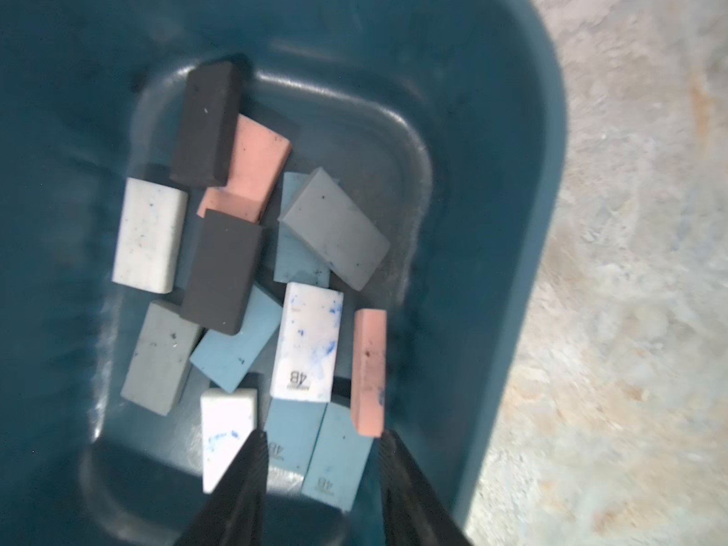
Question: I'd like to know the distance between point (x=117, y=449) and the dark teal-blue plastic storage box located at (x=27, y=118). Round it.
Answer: I get 5in.

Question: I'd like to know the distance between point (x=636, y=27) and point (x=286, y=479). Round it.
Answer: I get 10in.

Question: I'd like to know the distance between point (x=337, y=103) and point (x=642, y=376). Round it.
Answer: I get 7in.

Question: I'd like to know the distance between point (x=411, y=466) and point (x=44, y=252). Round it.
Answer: I get 6in.

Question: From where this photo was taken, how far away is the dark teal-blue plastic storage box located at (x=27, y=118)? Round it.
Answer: About 3in from the camera.

